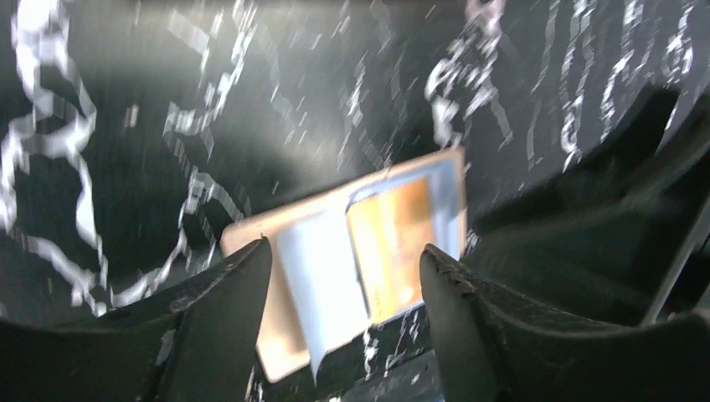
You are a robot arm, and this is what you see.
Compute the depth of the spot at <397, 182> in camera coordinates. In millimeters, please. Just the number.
222
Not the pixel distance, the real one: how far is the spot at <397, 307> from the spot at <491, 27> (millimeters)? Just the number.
193
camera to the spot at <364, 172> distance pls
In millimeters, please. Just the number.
211
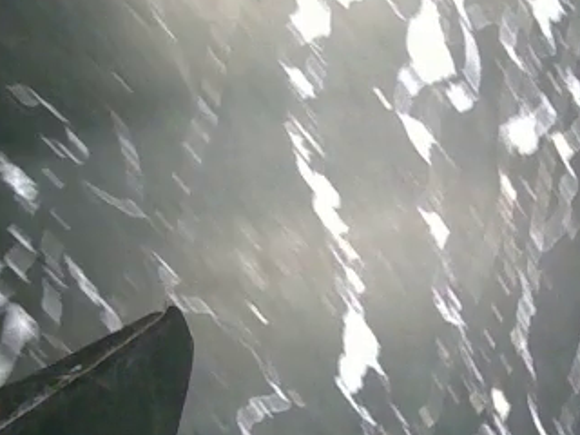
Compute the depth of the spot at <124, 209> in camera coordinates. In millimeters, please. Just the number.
253
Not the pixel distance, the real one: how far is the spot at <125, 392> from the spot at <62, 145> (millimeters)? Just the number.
137
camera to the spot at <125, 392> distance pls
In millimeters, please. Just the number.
122
